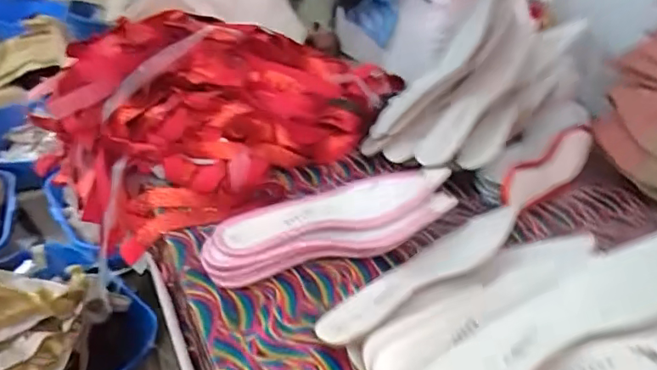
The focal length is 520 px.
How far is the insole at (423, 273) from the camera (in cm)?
50.9
